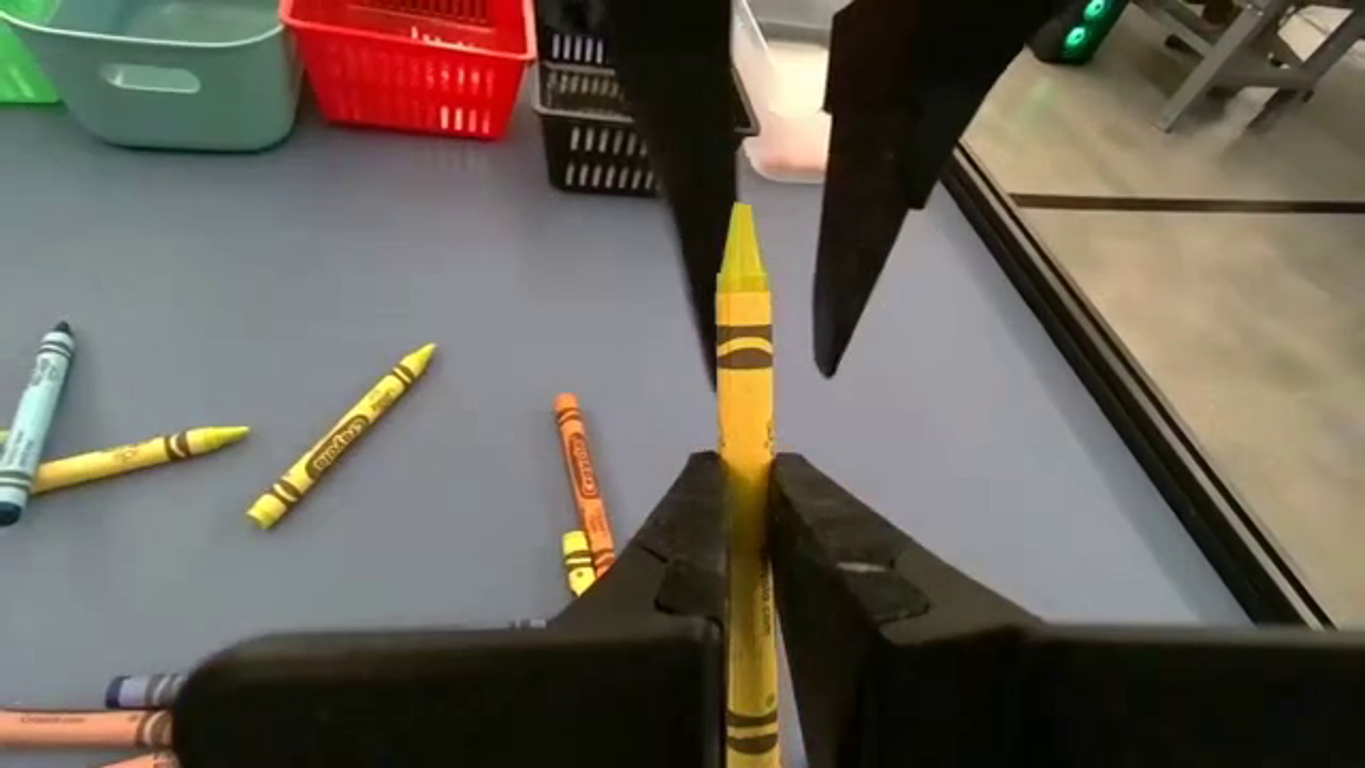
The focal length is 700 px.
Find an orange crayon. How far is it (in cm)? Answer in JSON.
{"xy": [97, 728], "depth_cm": 18.1}
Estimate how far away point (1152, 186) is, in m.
2.401
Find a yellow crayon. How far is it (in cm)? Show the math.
Pixel: (295, 481)
Opposite edges: (255, 522), (434, 348)
Apparent size = sqrt((434 - 255)^2 + (522 - 348)^2) = 250 px
Real size: about 8.9 cm
Distance = focal length * real size / apparent size = 700 * 8.9 / 250 = 24.9 cm
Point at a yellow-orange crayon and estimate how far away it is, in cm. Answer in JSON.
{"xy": [576, 566], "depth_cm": 23.5}
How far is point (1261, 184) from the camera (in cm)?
259.8
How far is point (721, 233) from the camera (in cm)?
11.4
